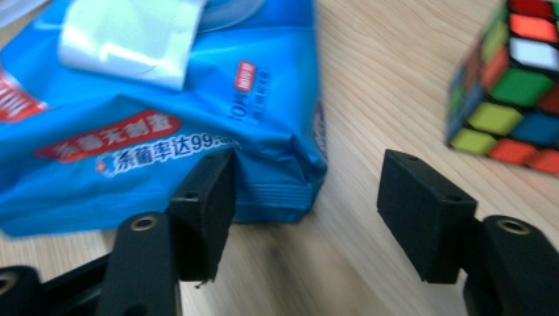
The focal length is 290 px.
* **the cube width, estimated (centimetres):** 1.8
* **range to the cube (centimetres):** 12.1
